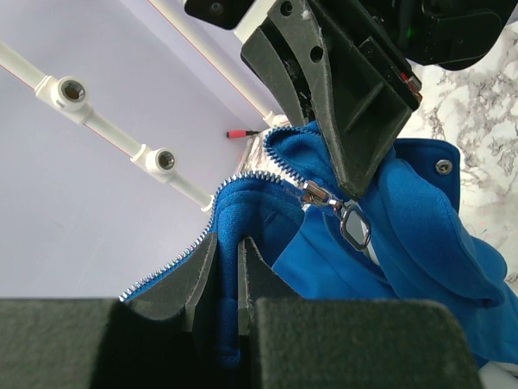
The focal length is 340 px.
(1) what's the side-to-side gap from the fingers to the metal zipper slider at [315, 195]
Solution: 4.0 centimetres to the right.
(2) I need the approach-axis distance from the fingertips to the metal zipper slider.
Solution: About 2.1 centimetres.
